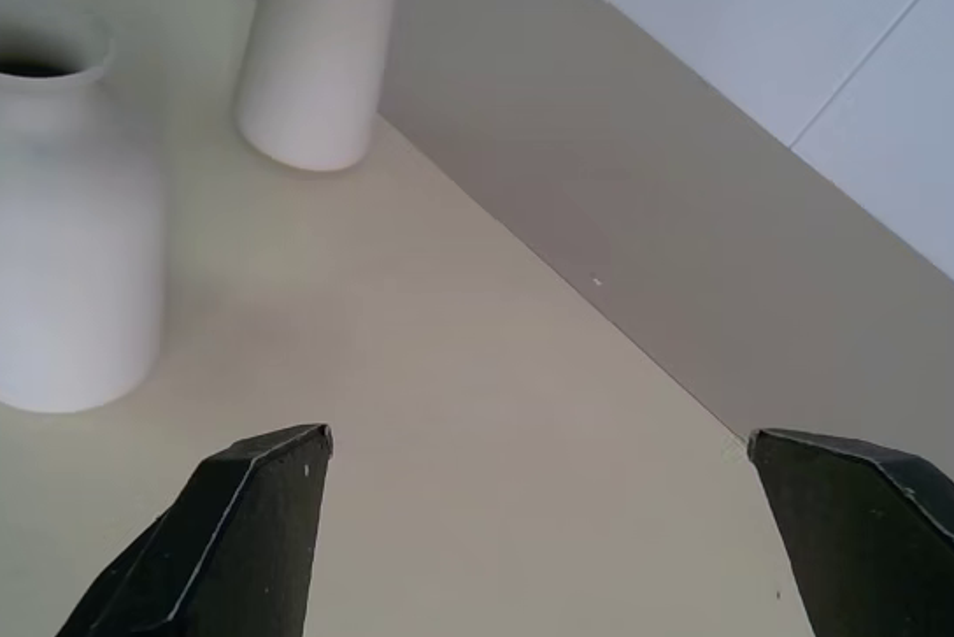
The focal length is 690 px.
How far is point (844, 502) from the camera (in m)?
0.080
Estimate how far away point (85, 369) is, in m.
0.263
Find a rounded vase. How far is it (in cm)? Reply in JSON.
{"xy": [41, 221], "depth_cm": 20.4}
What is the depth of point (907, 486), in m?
0.071
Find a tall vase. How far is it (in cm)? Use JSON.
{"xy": [313, 64], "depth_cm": 36.0}
